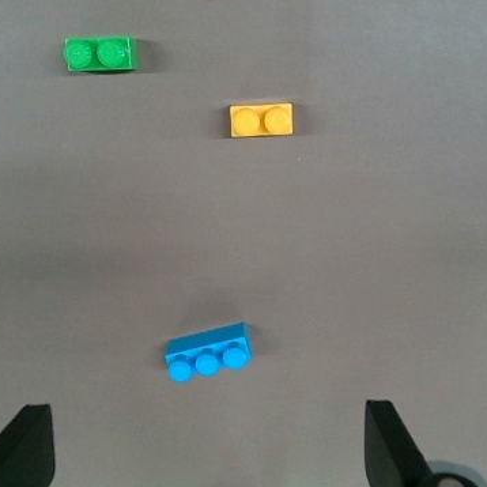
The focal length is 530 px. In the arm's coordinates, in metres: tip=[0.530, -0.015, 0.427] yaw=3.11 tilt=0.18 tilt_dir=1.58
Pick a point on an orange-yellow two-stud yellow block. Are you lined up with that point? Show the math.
Orange-yellow two-stud yellow block: pixel (250, 119)
Where the gripper would land: (231, 164)
Offset right in the image ≈ 0.021 m
Offset up in the image ≈ 0.053 m
Image right, in the arm's axes = (cos(yaw), sin(yaw)) = (cos(3.11), sin(3.11)) = (-1.000, 0.032)
Image up, in the arm's axes = (-sin(yaw), cos(yaw)) = (-0.032, -1.000)
Move = offset right × image right + offset up × image up = 0.021 × (-1.000, 0.032) + 0.053 × (-0.032, -1.000) = (-0.023, -0.052) m
Target = tip + move = (0.530, -0.015) + (-0.023, -0.052) = (0.507, -0.067) m
Distance to move = √((-0.023)² + (-0.052)²) = 0.057 m
Lined up (within 0.02 m)? 0.057 ≥ 0.02, so no
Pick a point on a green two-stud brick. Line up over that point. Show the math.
Green two-stud brick: pixel (106, 53)
Where the gripper would land: (231, 164)
Offset right in the image ≈ -0.116 m
Offset up in the image ≈ 0.118 m
Image right, in the arm's axes = (cos(yaw), sin(yaw)) = (cos(3.11), sin(3.11)) = (-1.000, 0.032)
Image up, in the arm's axes = (-sin(yaw), cos(yaw)) = (-0.032, -1.000)
Move = offset right × image right + offset up × image up = -0.116 × (-1.000, 0.032) + 0.118 × (-0.032, -1.000) = (0.112, -0.122) m
Target = tip + move = (0.530, -0.015) + (0.112, -0.122) = (0.642, -0.137) m
Distance to move = √(0.112² + (-0.122)²) = 0.166 m
Lined up already (within 0.02 m)? 0.166 ≥ 0.02, so no
